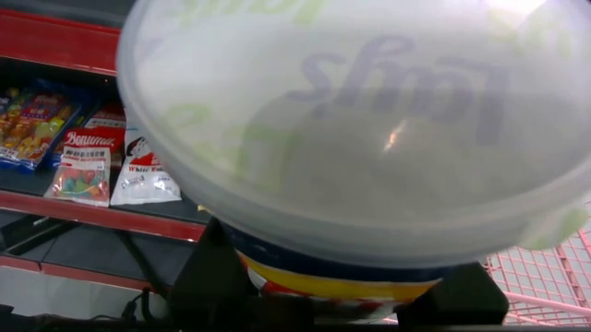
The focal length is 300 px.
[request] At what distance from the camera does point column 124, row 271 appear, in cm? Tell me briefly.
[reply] The range from the camera to point column 124, row 271 is 92.5 cm.
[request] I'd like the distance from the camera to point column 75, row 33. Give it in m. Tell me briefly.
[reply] The range from the camera to point column 75, row 33 is 0.253 m.
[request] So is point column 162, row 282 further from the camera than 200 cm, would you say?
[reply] no
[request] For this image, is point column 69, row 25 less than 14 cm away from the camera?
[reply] no
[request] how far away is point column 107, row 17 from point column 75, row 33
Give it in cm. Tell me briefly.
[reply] distance from point column 75, row 33 to point column 107, row 17 is roughly 3.1 cm
